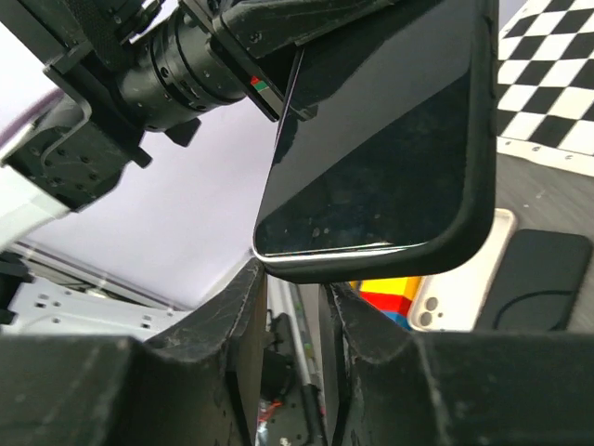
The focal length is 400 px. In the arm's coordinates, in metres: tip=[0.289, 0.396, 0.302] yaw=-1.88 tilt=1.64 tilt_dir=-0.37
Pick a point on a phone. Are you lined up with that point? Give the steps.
Phone: pixel (529, 302)
Spot straight below the gripper: (562, 442)
Error right in the image ≈ 0.022 m (measured parallel to the ground, though from here the point appears left of the landing spot)
Error up in the image ≈ 0.110 m
Image right, in the arm's axes = (cos(yaw), sin(yaw)) = (cos(-1.88), sin(-1.88)) = (-0.304, -0.953)
Image up, in the arm's axes = (-sin(yaw), cos(yaw)) = (0.953, -0.304)
Move = error right × image right + error up × image up = 0.022 × (-0.304, -0.953) + 0.110 × (0.953, -0.304) = (0.098, -0.054) m
Target = tip + move = (0.289, 0.396) + (0.098, -0.054) = (0.387, 0.342) m
Length of the move = √(0.098² + (-0.054)²) = 0.112 m
Lined up (within 0.02 m)? 0.112 ≥ 0.02, so no
